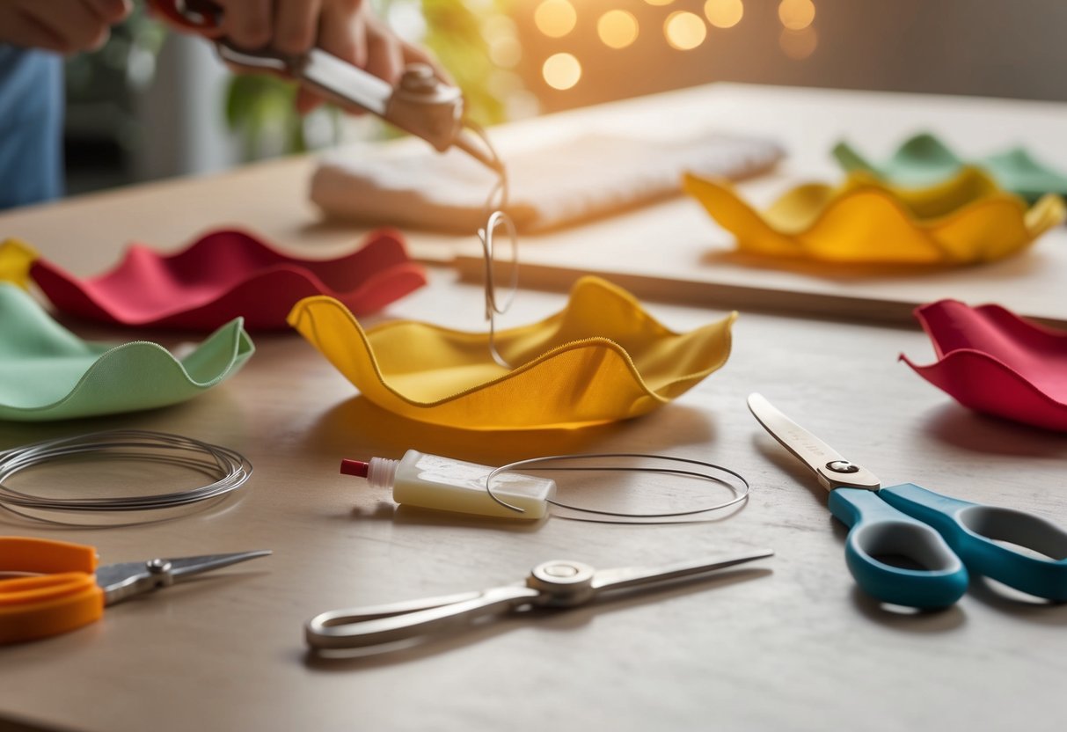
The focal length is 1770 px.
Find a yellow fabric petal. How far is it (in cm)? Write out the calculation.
Location: (545, 357)
Edges: (289, 322), (725, 361)
Size in pixels = √((725 − 289)² + (361 − 322)²) = 438 px
Actual size ≈ 15.7 cm
Distance = focal length × actual size / size in pixels = 1770 × 15.7 / 438 = 63.4 cm
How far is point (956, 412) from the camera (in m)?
0.66
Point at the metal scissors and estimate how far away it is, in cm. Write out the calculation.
Location: (494, 601)
Edges: (309, 636), (770, 550)
Size in pixels = √((770 − 309)² + (636 − 550)²) = 469 px
Actual size ≈ 13.2 cm
Distance = focal length × actual size / size in pixels = 1770 × 13.2 / 469 = 49.8 cm
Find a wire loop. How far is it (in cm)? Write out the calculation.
Location: (622, 515)
Edges: (485, 478), (748, 485)
Size in pixels = √((748 − 485)² + (485 − 478)²) = 263 px
Actual size ≈ 8.6 cm
Distance = focal length × actual size / size in pixels = 1770 × 8.6 / 263 = 57.9 cm
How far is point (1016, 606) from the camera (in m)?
0.51
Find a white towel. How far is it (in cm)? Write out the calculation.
Location: (529, 176)
Edges: (311, 195), (782, 154)
Size in pixels = √((782 − 311)² + (195 − 154)²) = 473 px
Actual size ≈ 27.8 cm
Distance = focal length × actual size / size in pixels = 1770 × 27.8 / 473 = 104.0 cm
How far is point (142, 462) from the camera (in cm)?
60.0
